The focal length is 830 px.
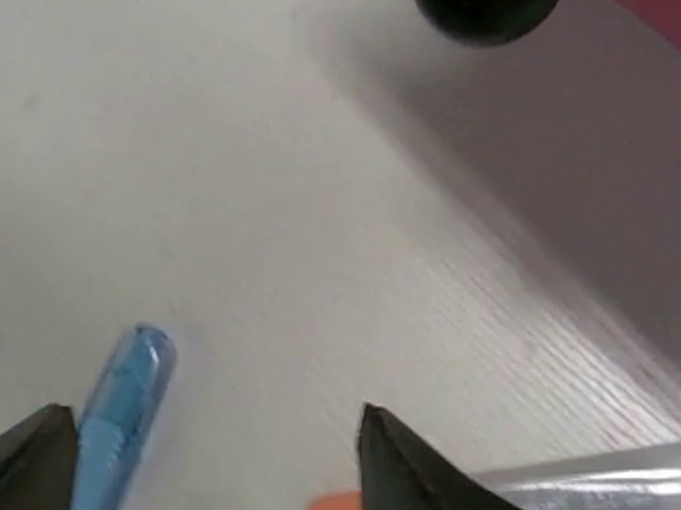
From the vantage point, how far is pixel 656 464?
235mm

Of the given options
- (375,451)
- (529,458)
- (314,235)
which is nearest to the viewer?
(375,451)

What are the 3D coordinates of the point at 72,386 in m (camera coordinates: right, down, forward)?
(-0.102, 0.050, 0.306)

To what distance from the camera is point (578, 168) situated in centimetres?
27.4

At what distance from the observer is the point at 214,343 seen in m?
0.29

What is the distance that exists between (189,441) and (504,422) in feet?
0.35

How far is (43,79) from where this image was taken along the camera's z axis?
1.171ft

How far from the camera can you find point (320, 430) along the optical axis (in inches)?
10.70

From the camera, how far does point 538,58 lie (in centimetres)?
28.9

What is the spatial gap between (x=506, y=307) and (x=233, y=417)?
0.322ft

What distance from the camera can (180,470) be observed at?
28.2 cm

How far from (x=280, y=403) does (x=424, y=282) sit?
0.06 m

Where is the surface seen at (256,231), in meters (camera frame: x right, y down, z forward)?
(-0.031, -0.008, 0.302)

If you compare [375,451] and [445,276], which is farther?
[445,276]

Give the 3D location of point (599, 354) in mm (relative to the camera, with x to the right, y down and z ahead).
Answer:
(77, 30, 254)

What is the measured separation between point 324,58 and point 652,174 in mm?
122

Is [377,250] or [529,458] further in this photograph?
[377,250]

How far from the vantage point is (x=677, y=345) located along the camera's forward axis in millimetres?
248

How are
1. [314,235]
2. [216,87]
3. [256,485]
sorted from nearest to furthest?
[256,485]
[314,235]
[216,87]

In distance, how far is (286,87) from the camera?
0.32m

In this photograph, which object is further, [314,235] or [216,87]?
[216,87]

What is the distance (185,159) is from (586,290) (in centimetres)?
15.5

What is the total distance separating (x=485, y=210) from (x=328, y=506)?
0.11 meters
